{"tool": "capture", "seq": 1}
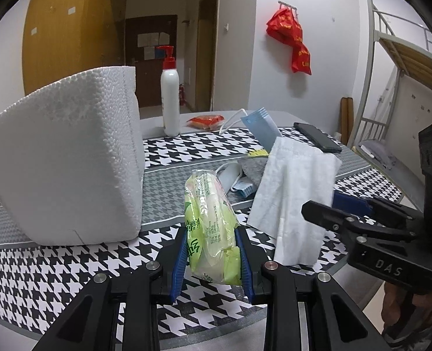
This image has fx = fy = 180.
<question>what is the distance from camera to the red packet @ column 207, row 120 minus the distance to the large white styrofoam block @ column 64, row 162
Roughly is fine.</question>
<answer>roughly 31 cm</answer>
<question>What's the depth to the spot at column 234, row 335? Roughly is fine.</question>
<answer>roughly 10 cm</answer>
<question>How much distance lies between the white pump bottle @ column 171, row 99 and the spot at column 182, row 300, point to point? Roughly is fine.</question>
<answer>roughly 33 cm</answer>
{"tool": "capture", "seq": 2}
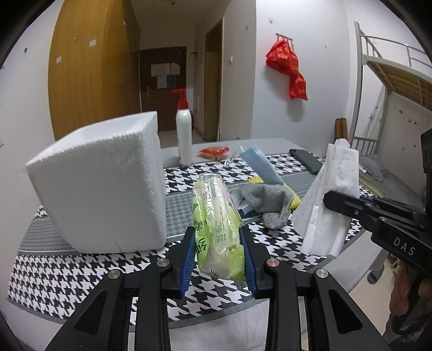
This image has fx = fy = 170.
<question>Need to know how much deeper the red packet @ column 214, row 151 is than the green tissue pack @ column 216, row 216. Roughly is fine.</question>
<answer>roughly 35 cm</answer>
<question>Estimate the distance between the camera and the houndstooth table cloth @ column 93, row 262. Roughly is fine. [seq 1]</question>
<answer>roughly 14 cm</answer>
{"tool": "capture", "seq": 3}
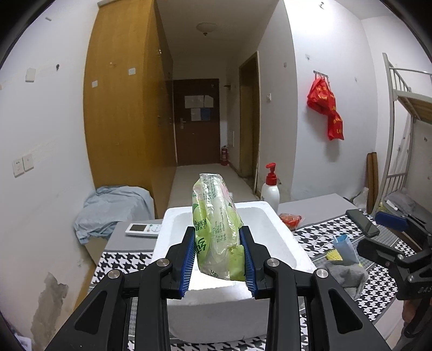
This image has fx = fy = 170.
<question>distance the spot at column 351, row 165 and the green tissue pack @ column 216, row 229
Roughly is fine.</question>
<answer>roughly 217 cm</answer>
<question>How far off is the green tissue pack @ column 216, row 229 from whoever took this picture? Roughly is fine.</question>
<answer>roughly 10 cm</answer>
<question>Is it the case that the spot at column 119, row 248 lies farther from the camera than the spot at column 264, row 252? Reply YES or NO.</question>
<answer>YES</answer>
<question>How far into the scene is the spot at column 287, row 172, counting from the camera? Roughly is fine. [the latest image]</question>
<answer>roughly 152 cm</answer>
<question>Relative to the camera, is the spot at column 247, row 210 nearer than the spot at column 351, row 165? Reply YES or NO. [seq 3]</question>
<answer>YES</answer>
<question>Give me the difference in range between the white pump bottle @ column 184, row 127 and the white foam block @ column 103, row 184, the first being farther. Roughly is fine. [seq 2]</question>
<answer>roughly 23 cm</answer>
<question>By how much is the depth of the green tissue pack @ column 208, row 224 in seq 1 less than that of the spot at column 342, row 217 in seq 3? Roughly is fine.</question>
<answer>37 cm</answer>
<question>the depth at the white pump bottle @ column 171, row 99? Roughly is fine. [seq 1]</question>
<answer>roughly 33 cm</answer>
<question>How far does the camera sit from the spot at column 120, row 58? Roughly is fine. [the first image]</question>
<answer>roughly 231 cm</answer>
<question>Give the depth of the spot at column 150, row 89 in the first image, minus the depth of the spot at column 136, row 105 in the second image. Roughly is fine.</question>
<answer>67 cm</answer>
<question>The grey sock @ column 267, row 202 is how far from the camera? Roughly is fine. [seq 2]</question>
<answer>roughly 26 cm</answer>
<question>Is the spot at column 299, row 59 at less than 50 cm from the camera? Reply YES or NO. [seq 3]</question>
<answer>NO</answer>
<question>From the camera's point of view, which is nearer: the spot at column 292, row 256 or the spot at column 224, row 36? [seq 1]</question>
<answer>the spot at column 292, row 256</answer>
